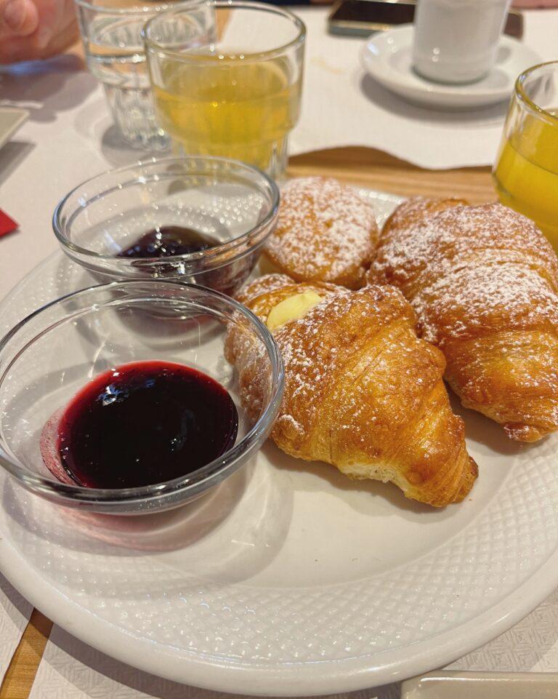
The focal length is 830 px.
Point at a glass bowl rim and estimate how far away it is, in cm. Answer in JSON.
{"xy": [170, 258], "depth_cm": 29.9}
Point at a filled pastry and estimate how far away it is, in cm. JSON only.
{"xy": [357, 386], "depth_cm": 26.8}
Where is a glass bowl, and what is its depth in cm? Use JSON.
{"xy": [170, 204], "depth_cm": 36.2}
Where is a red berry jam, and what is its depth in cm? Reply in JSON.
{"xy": [144, 425], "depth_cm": 26.9}
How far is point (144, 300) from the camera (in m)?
0.30
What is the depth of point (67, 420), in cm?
27.4
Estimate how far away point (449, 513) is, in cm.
26.9
